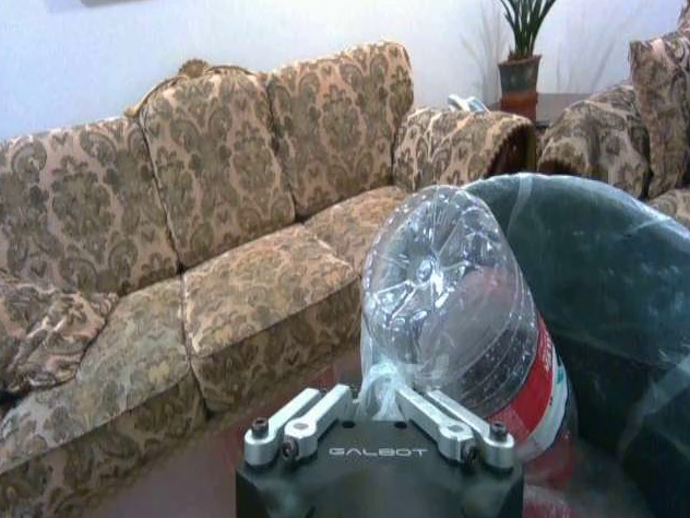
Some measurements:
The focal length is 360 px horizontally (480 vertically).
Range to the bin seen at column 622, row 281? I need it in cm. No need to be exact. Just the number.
22
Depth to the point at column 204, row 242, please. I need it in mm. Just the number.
1520
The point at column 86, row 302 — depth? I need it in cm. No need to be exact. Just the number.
123
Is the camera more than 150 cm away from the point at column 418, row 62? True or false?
true
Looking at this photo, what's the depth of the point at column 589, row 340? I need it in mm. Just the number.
243
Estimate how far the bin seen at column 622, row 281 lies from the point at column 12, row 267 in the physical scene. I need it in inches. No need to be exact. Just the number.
68
